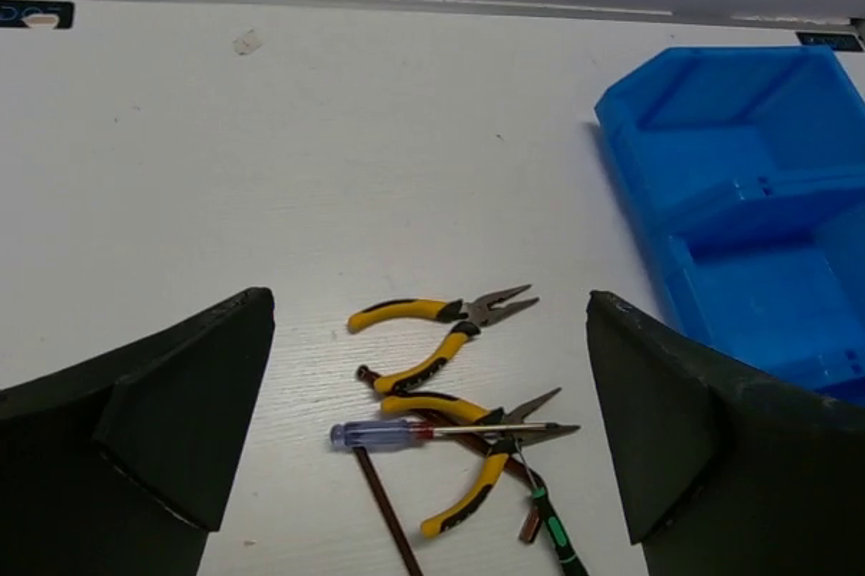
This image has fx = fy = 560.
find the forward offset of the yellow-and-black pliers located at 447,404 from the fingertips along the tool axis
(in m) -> 0.090
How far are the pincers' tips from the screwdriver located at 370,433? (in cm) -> 28.6
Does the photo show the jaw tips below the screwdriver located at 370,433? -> no
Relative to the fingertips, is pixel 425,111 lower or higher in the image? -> higher
